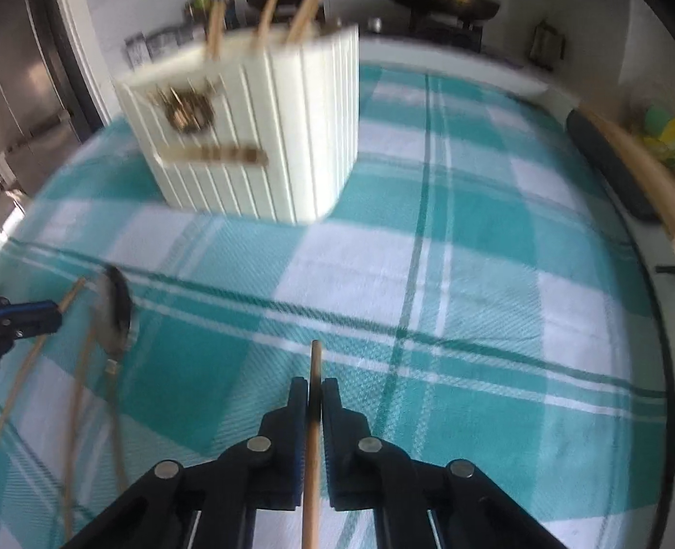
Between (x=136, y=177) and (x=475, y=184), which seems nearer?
(x=475, y=184)

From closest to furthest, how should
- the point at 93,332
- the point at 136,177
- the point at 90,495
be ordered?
the point at 90,495, the point at 93,332, the point at 136,177

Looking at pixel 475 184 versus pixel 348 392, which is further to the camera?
pixel 475 184

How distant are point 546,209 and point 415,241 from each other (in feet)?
0.529

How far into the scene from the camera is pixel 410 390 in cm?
14.6

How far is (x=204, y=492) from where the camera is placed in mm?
55

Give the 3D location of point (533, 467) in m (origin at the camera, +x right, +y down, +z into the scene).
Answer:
(0.115, 0.103, 0.115)

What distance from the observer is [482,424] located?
5.24 inches

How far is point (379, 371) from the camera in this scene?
0.503ft

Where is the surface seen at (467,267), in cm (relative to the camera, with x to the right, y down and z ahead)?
(9.1, -0.7, 19.5)

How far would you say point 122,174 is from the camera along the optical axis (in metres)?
0.286

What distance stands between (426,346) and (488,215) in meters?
0.136

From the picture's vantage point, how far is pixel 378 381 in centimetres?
15.0

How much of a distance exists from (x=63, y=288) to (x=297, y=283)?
0.737ft

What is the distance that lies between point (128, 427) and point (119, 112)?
2.843 ft

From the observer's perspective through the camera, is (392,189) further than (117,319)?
Yes

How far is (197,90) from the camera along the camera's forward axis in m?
0.134

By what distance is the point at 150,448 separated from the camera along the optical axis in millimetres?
121

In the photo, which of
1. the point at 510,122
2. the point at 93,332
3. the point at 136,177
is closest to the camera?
the point at 93,332

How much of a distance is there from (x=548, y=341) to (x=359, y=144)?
0.246 meters

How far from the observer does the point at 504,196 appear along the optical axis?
24.3 cm

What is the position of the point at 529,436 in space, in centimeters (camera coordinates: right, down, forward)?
(11.3, 8.8, 12.6)

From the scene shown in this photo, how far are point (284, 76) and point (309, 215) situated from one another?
10.5cm
